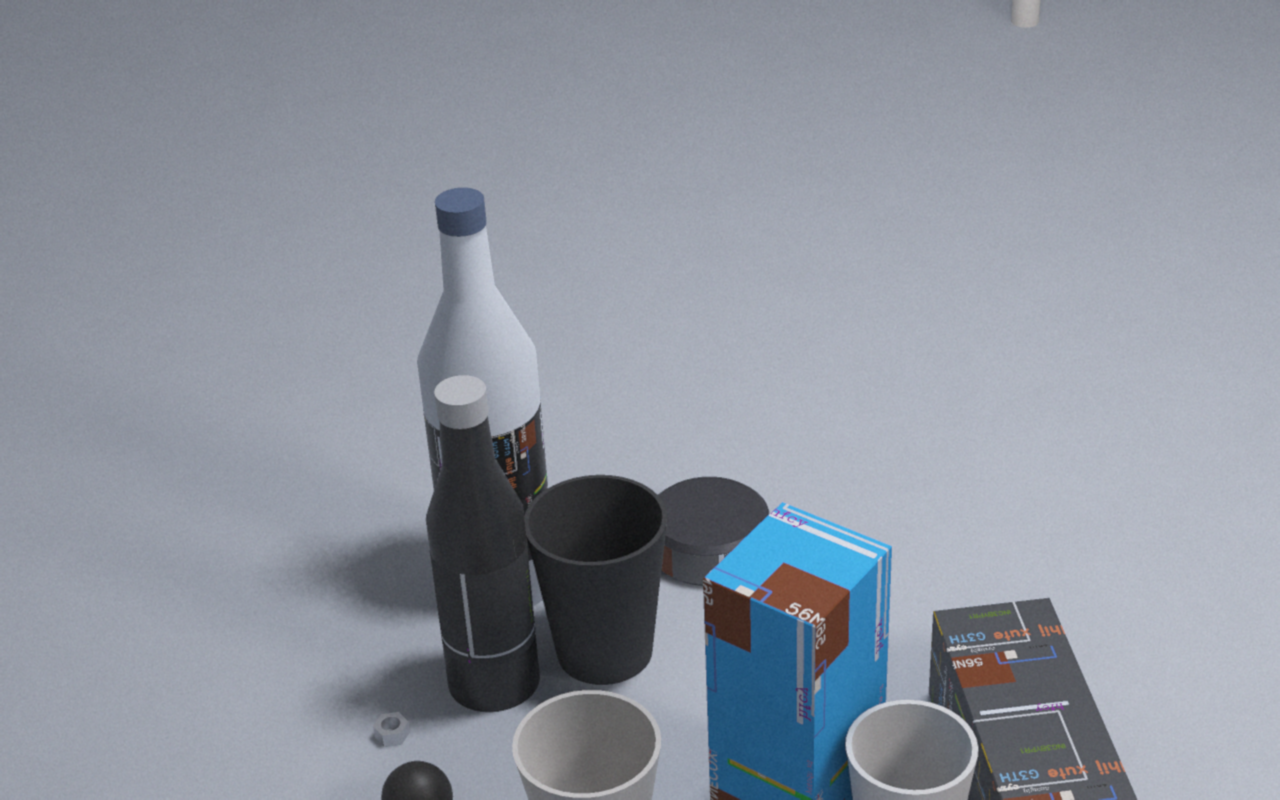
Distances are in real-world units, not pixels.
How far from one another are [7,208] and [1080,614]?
1.057m

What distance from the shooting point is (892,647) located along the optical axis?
4.328ft

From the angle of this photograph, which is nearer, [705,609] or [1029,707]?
[705,609]

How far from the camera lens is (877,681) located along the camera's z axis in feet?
3.752

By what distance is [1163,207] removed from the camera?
5.769 ft

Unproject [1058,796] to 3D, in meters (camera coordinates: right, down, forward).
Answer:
(0.231, 0.219, 1.113)

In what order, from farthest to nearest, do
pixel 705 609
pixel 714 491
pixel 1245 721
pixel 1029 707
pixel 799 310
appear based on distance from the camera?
pixel 799 310, pixel 714 491, pixel 1245 721, pixel 1029 707, pixel 705 609

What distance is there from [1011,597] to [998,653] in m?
0.151

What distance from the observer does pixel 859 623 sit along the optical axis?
109.4cm

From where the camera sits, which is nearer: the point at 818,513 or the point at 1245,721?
the point at 1245,721

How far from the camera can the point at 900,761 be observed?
1158mm

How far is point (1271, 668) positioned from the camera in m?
1.288

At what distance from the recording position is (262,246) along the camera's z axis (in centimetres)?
177.0

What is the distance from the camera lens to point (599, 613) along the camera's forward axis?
125.5 cm

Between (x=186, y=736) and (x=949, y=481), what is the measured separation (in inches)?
22.20

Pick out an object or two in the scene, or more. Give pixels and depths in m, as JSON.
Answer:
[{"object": "nut", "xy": [391, 723], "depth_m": 1.276}, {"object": "can", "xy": [706, 524], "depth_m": 1.375}]

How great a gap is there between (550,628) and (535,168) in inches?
26.42

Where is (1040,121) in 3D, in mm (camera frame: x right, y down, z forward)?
(377, -262, 1896)
